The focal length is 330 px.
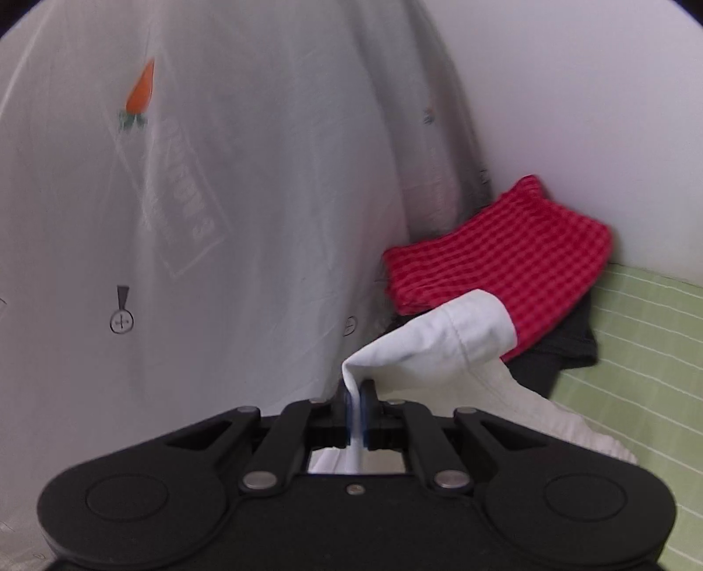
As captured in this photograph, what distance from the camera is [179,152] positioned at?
9.46 inches

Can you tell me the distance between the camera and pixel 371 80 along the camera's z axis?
1.010 feet

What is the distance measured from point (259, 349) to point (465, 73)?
0.45 m

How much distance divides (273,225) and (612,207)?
42.1cm

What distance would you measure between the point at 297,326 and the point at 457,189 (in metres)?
0.29

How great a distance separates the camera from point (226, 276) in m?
0.30

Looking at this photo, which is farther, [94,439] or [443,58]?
[443,58]

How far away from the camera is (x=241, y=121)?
26.0 centimetres

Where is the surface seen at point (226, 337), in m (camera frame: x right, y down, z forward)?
(-0.140, 0.037, 0.326)

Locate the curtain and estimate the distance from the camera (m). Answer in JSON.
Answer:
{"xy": [220, 198], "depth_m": 0.276}

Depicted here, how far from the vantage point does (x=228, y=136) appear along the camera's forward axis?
10.20 inches

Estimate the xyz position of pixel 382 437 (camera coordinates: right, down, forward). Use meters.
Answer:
(0.007, 0.040, 0.091)

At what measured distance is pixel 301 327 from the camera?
0.36 metres

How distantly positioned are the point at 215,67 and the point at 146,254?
18.9cm

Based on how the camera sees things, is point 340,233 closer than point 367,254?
Yes

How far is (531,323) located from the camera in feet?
1.02

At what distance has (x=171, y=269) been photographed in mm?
272
